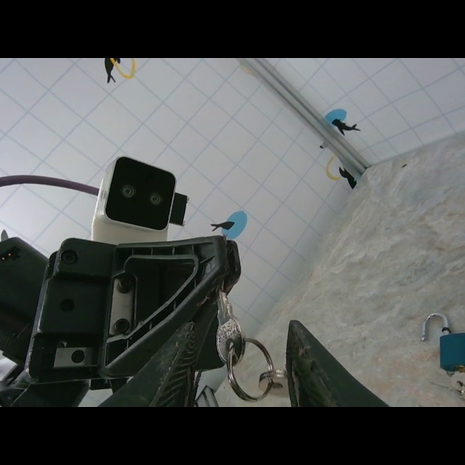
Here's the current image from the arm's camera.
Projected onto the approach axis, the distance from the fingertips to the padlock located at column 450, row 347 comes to 15 cm.
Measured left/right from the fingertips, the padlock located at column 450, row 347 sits 22 cm to the right.
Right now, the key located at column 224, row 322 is 1 cm from the gripper tips.
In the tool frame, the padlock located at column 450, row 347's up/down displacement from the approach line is 17 cm down.
